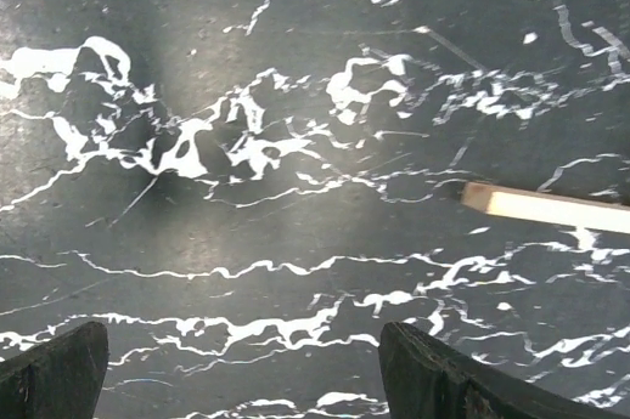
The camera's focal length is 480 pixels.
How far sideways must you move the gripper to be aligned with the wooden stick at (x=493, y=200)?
12.6 centimeters right
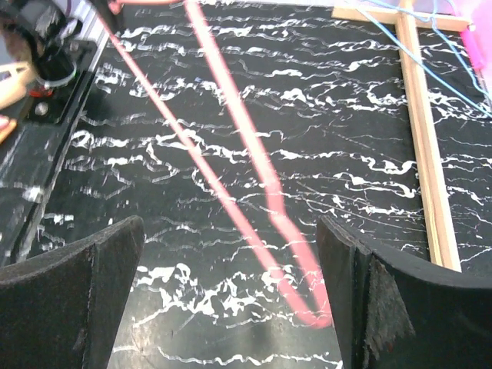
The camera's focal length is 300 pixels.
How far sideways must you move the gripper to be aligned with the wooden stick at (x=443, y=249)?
25.6 centimeters right
